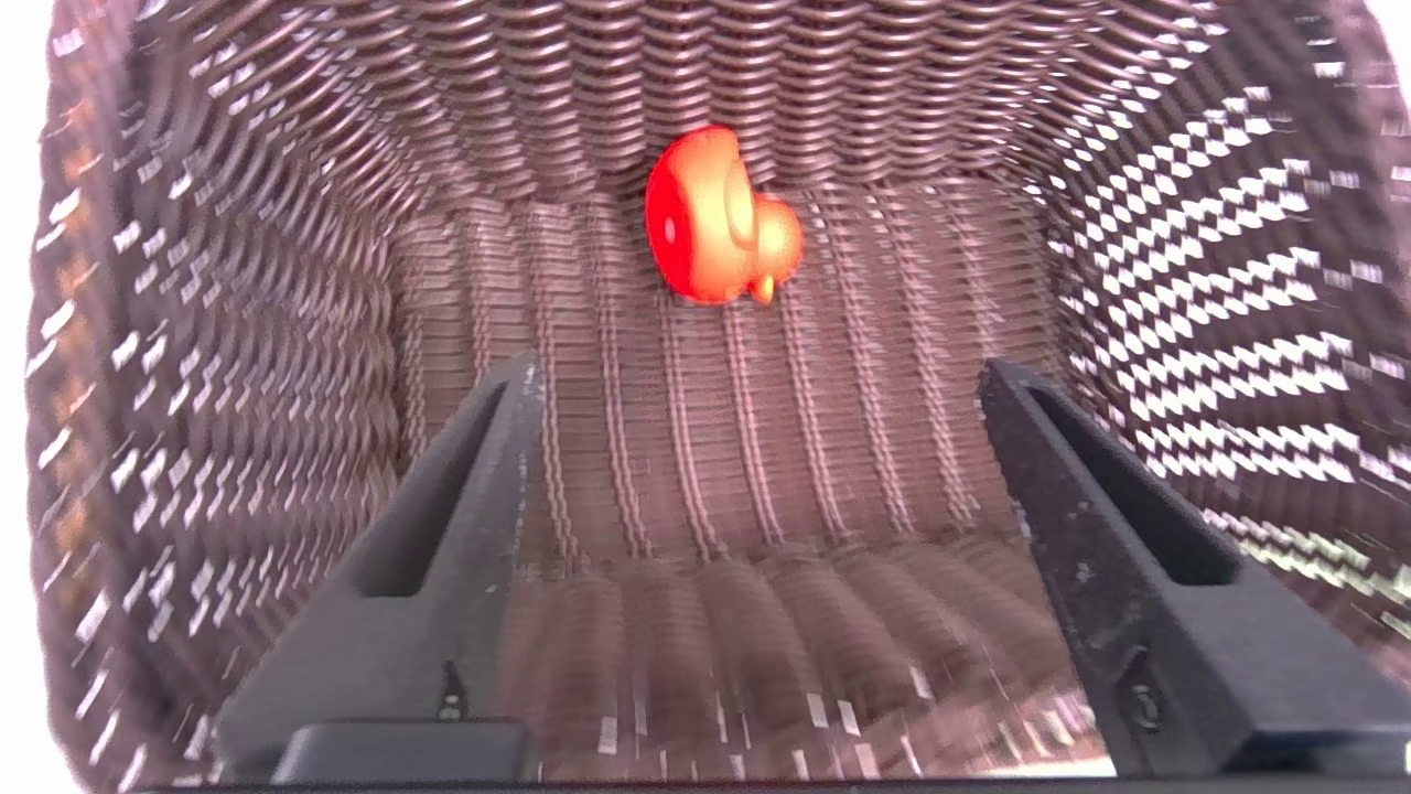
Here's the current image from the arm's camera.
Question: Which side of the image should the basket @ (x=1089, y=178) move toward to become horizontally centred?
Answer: left

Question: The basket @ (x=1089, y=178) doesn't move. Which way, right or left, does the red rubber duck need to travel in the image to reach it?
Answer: right

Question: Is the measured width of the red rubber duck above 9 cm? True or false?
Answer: False

